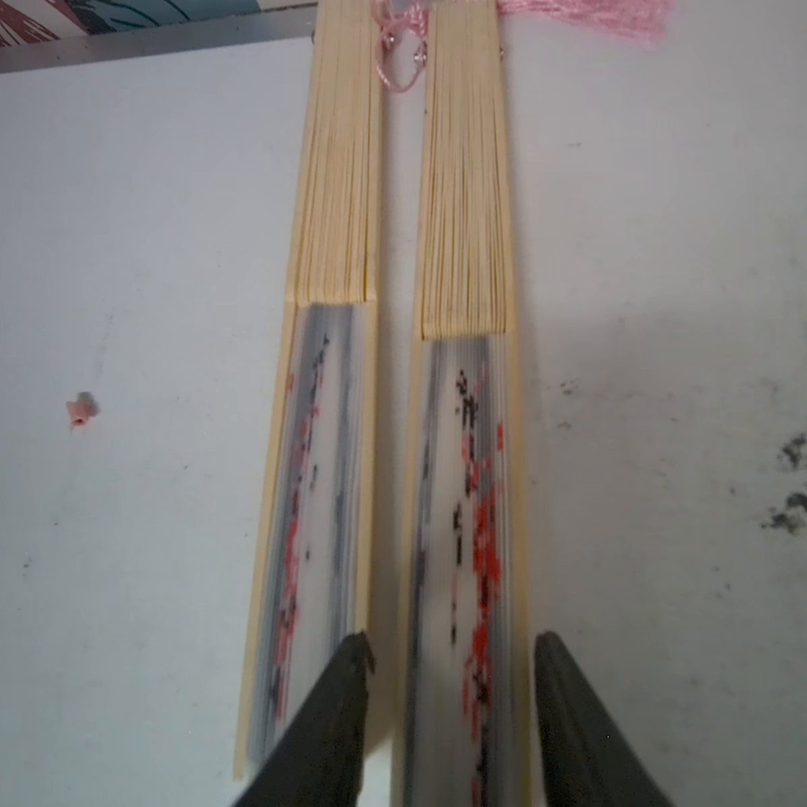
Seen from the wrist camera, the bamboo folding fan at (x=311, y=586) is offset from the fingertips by 3 centimeters left.
